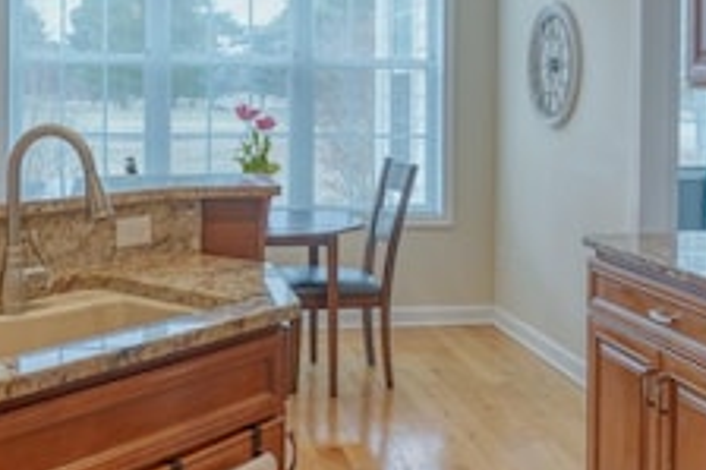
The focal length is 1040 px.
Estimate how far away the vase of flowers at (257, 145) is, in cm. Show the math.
Edges: (257, 104), (258, 178)
Physical size ≈ 34.8 cm
Size in the image = √((258 - 257)² + (178 - 104)²) = 74 px
Distance from the camera = focal length × physical size / size in the image = 1040 × 34.8 / 74 = 489.1 cm
